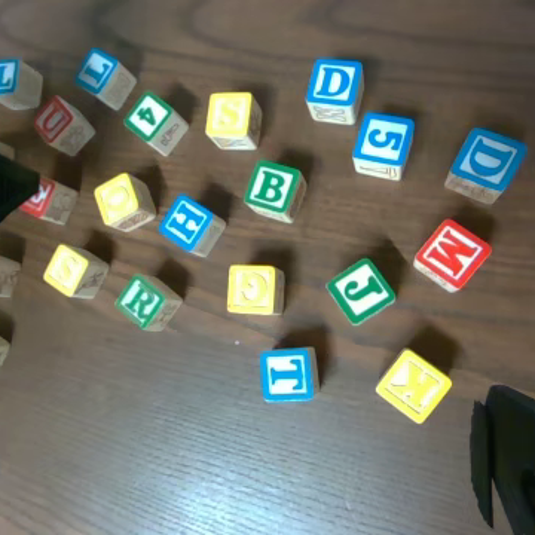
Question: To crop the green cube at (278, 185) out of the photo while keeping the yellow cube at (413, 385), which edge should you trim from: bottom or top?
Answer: top

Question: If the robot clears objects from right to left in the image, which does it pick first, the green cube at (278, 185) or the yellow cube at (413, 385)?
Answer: the yellow cube

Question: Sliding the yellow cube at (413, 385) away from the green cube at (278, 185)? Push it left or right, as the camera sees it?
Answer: right

